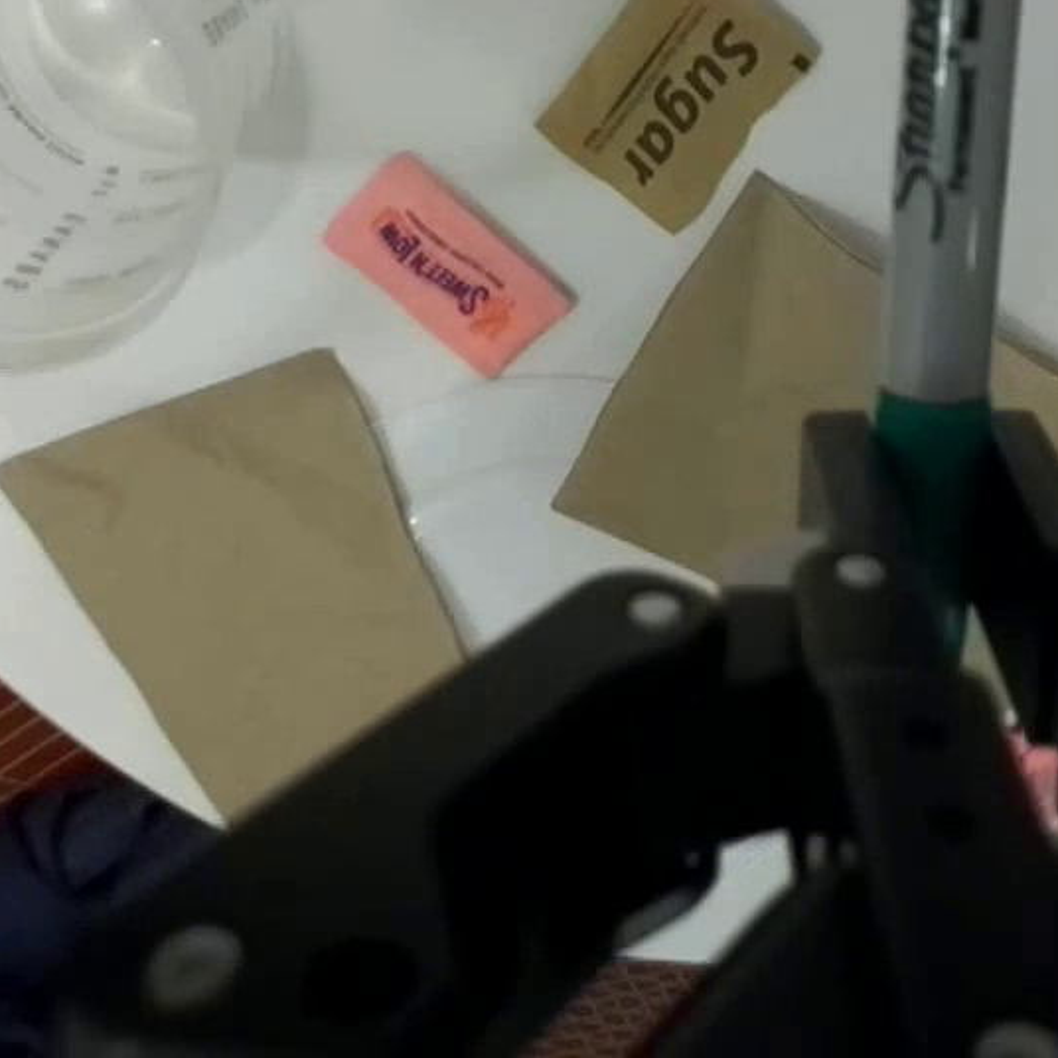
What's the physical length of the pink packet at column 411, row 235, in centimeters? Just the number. 6.1
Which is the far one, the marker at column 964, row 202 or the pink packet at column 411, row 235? pink packet
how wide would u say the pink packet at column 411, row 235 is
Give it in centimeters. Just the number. 3.3
